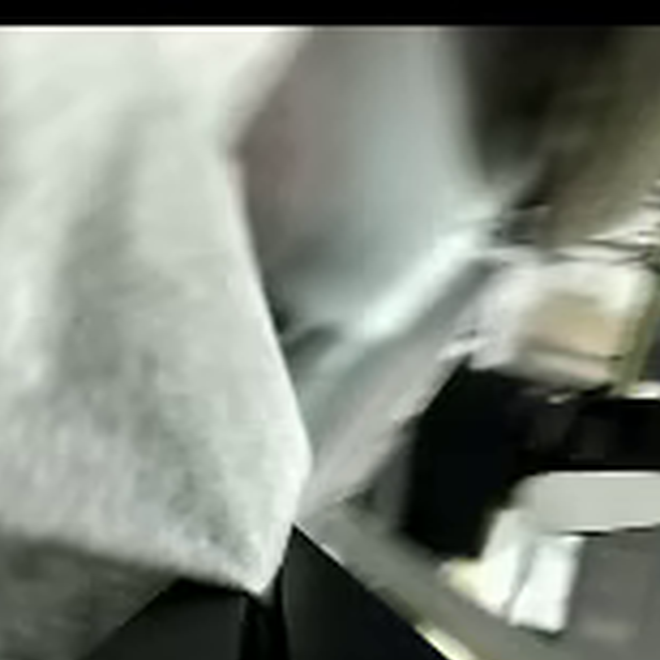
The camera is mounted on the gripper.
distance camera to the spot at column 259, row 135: 39.8 centimetres.
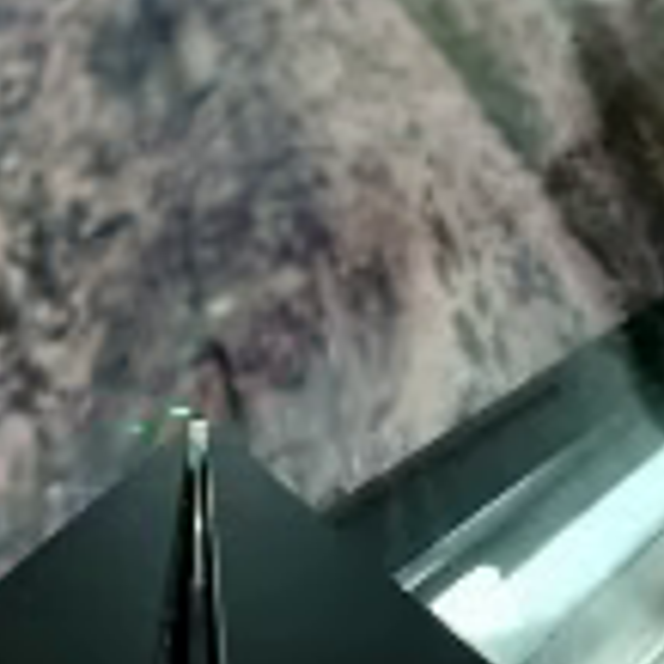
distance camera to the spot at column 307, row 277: 54.2 centimetres.
